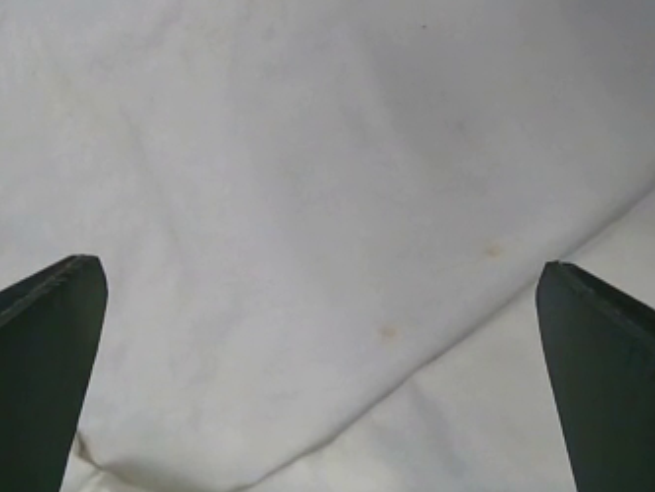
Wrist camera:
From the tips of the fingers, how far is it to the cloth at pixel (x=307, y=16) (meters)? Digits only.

0.11

